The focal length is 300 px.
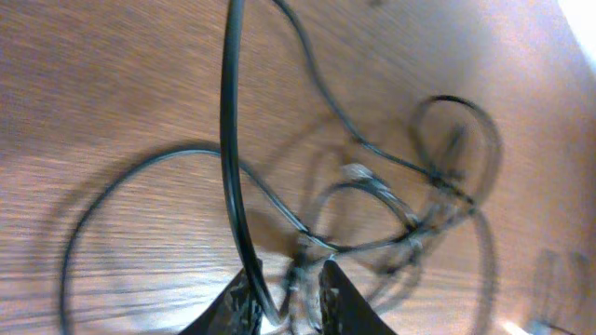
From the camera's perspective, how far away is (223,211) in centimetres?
14.7

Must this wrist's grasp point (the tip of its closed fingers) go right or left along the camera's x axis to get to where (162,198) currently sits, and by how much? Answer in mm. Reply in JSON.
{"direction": "left", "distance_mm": 58}

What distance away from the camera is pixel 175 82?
5.11 inches

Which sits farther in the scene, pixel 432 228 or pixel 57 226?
pixel 432 228

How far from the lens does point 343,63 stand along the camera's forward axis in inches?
7.29

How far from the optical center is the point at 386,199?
0.719ft

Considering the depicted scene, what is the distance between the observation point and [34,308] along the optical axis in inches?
4.24

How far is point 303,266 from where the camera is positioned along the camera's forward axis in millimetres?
179

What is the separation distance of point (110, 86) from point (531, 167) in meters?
0.47

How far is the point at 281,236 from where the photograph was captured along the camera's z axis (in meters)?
0.17

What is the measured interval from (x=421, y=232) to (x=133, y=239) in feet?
0.70

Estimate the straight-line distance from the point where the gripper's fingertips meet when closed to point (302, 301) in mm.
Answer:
97

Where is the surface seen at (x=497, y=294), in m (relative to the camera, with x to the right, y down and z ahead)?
(0.237, 0.150, 0.356)

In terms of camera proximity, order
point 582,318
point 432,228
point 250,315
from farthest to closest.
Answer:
point 582,318
point 432,228
point 250,315

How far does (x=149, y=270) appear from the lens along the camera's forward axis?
0.13 m

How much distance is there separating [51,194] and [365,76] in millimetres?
175

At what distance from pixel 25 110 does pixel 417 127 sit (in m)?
0.23

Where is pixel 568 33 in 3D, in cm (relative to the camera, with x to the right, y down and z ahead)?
(39.4, -19.6, 43.7)

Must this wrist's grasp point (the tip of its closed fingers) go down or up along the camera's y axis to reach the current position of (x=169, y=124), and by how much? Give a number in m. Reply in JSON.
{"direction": "up", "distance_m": 0.053}

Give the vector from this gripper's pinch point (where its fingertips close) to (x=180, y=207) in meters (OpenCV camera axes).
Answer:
(-0.052, -0.016, 0.040)

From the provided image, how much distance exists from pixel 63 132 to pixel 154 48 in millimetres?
47

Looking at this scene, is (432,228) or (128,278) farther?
(432,228)

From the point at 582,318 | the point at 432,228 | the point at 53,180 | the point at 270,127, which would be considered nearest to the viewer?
the point at 53,180

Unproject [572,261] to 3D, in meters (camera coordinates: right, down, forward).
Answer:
(0.501, 0.172, 0.548)

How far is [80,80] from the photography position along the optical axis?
11.0cm

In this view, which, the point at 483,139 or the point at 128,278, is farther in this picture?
the point at 483,139

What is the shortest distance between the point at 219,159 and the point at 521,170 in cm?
38.9
